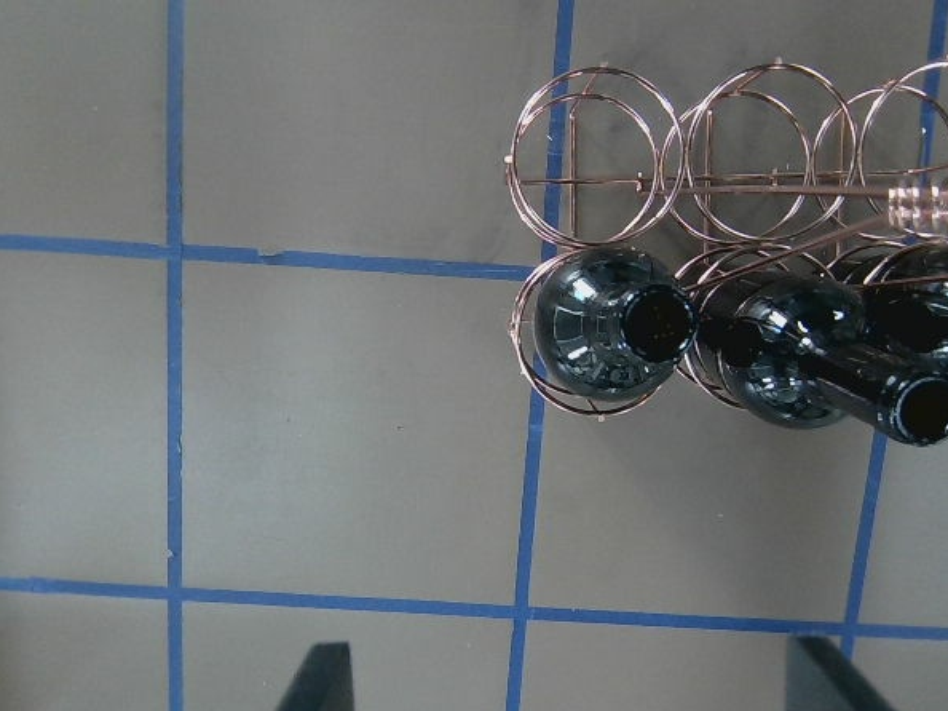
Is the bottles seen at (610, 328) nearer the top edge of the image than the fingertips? yes
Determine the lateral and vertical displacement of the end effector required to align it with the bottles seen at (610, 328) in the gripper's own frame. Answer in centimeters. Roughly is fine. 2 centimetres to the right and 7 centimetres up
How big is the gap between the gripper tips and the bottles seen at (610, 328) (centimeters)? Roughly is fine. 12 centimetres
